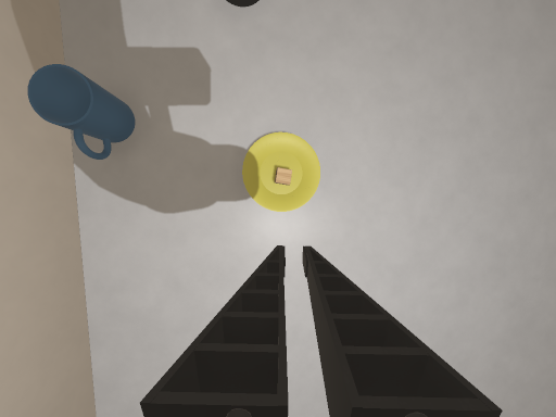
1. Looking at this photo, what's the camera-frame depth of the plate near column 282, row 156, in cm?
Looks like 39.3 centimeters.
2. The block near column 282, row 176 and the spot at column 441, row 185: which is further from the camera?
The spot at column 441, row 185 is the farther one.
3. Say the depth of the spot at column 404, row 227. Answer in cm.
About 43.6 centimeters.
